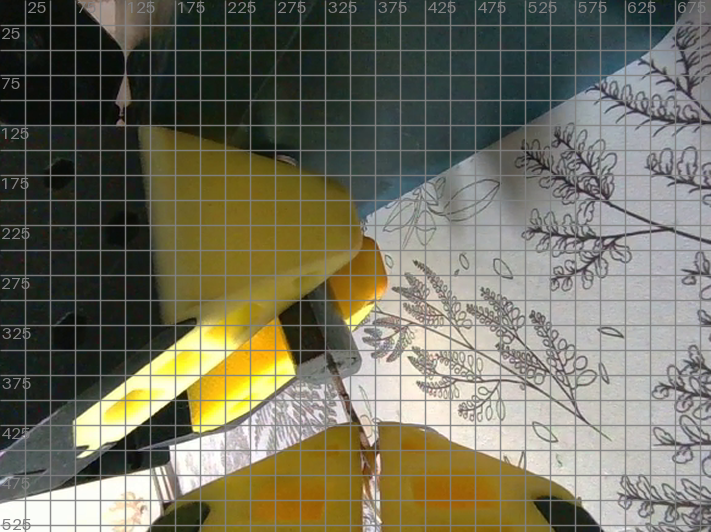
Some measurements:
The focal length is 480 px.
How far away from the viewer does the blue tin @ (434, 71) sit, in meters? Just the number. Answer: 0.082
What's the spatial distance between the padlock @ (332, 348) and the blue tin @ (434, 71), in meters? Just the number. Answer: 0.054
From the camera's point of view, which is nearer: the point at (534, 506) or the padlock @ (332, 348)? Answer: point at (534, 506)
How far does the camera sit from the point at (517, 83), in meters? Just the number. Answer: 0.089
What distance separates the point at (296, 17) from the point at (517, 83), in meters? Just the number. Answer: 0.045
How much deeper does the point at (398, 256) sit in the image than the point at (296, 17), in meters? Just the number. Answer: 0.082
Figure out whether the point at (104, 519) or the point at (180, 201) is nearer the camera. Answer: point at (180, 201)
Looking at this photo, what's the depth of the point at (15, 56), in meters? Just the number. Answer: 0.117
